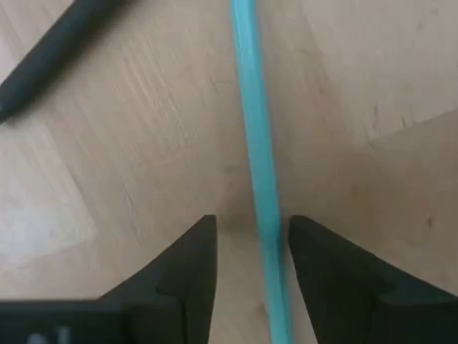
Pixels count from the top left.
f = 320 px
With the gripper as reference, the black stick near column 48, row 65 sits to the left.
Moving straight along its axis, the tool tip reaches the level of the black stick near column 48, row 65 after 0.6 centimeters.
